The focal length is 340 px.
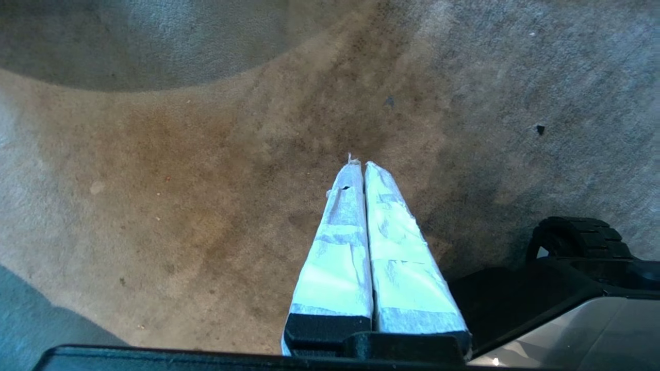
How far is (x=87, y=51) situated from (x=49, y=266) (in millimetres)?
398

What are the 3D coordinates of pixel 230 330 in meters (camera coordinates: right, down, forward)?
(-0.189, 0.264, 0.639)

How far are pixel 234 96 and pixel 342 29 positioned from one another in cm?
18.9

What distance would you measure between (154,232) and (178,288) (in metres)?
0.116

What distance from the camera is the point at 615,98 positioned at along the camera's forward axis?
0.491 m

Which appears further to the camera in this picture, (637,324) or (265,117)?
(265,117)

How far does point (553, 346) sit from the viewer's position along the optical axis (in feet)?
1.038

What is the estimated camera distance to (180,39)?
0.492 m

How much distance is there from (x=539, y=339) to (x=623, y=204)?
1.221 feet

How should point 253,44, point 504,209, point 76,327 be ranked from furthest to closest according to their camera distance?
point 76,327 > point 504,209 > point 253,44

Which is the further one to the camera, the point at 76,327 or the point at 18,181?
the point at 76,327

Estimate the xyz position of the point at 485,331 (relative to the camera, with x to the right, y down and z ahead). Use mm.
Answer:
(165, 147, 351)

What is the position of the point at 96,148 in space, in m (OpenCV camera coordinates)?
(-0.381, -0.073, 0.541)

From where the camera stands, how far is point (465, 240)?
564 millimetres

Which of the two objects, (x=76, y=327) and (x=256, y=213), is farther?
(x=76, y=327)

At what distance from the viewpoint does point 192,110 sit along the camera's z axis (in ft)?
1.701

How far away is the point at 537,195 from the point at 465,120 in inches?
6.85

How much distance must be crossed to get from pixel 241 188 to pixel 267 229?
0.272 ft

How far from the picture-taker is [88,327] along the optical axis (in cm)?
65.2

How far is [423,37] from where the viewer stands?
478mm

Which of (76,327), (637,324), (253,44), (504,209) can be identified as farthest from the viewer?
(76,327)

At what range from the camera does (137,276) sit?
2.000 feet

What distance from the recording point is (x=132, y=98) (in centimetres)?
51.7
